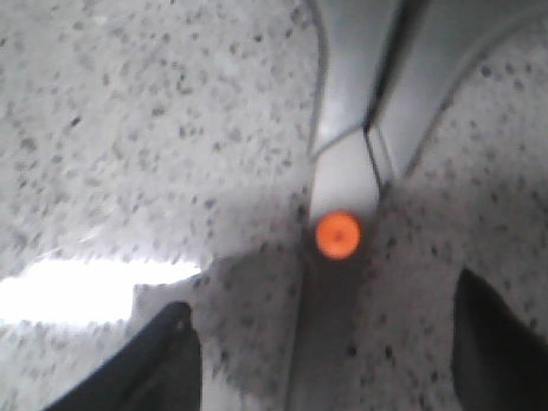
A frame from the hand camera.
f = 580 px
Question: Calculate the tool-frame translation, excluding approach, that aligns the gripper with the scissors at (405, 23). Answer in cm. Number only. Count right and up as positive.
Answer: +1.6, +5.8

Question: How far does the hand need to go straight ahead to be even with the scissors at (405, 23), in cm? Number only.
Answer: 3.5

